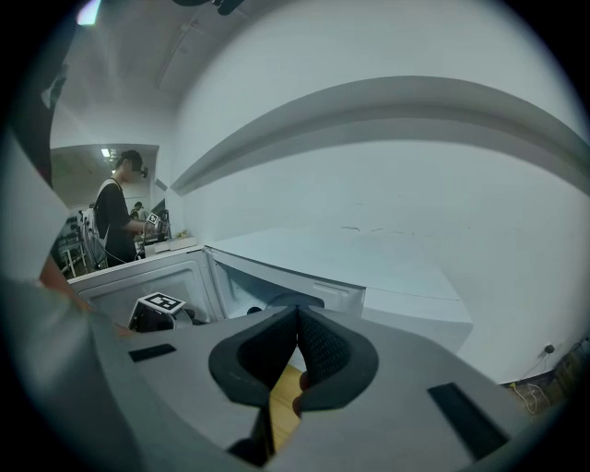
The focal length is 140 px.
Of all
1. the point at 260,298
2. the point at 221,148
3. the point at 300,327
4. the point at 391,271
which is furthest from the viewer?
the point at 221,148

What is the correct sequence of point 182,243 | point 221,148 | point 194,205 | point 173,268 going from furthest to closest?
point 194,205 > point 182,243 > point 221,148 > point 173,268

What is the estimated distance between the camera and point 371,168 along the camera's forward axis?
45.9 centimetres

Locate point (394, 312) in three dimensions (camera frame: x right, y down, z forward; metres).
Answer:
(0.074, 0.058, 0.084)

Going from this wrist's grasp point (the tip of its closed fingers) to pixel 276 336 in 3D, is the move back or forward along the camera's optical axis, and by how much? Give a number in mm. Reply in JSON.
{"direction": "back", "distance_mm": 32}

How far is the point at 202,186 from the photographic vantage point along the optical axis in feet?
3.951

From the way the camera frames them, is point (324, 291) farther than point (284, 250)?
No

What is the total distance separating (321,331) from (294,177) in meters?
0.663

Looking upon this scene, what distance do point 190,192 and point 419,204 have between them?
2.048 meters

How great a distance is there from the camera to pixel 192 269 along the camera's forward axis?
0.270m

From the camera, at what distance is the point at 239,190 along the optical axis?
88.2cm

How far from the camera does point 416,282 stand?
113 millimetres

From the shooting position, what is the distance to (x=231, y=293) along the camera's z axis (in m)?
0.355

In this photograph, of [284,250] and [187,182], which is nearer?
[284,250]

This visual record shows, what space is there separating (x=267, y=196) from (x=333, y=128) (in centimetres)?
47.3

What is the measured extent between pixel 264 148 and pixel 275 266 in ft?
2.519

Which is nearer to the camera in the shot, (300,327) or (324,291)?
(300,327)

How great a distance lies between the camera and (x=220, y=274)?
0.323m

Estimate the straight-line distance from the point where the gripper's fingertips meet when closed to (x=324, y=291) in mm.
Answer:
58

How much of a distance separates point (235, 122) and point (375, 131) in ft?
2.220

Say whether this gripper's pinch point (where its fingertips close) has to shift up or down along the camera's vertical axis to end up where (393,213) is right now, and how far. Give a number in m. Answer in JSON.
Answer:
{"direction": "up", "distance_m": 0.135}

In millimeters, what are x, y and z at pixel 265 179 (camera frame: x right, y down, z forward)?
(-169, -316, 740)

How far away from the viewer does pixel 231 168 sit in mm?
893

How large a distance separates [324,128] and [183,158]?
54.94 inches

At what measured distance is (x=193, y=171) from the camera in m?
1.128

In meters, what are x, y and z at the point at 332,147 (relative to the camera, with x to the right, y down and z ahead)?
(0.152, -0.374, 0.520)

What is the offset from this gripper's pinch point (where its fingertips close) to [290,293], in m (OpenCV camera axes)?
(-0.011, 0.144, 0.345)
